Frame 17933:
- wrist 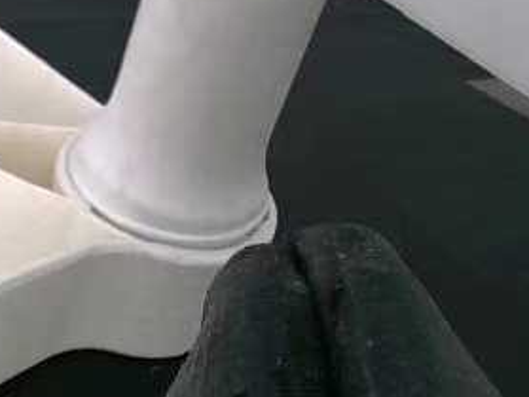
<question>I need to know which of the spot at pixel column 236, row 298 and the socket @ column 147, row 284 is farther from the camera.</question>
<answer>the socket @ column 147, row 284</answer>
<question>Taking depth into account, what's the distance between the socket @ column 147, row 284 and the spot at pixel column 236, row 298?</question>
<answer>13.6 cm</answer>
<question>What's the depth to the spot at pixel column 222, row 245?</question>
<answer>21.7 cm</answer>
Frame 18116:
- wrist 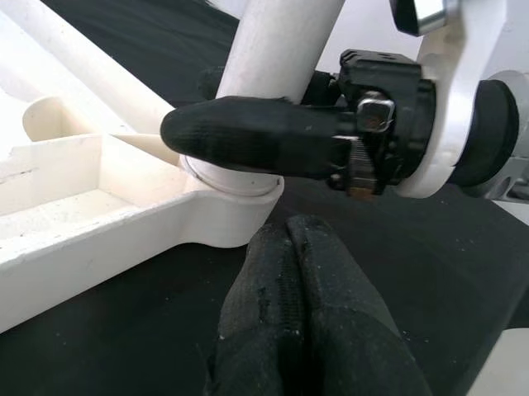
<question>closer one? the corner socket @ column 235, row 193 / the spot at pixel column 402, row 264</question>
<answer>the corner socket @ column 235, row 193</answer>
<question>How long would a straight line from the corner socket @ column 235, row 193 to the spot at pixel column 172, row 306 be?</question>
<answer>6.5 cm</answer>
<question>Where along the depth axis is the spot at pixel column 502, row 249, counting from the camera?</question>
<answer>36.0 cm</answer>
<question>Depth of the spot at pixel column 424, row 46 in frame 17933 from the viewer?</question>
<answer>55.0 cm</answer>
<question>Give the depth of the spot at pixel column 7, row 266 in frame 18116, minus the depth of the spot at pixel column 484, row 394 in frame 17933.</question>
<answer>4.2 cm</answer>
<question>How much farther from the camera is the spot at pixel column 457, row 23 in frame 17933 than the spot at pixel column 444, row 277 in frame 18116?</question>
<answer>27.8 cm</answer>
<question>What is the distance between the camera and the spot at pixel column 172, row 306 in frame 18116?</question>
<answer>16.8 cm</answer>
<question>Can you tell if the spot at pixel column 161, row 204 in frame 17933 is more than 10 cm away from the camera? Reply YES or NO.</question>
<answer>YES</answer>
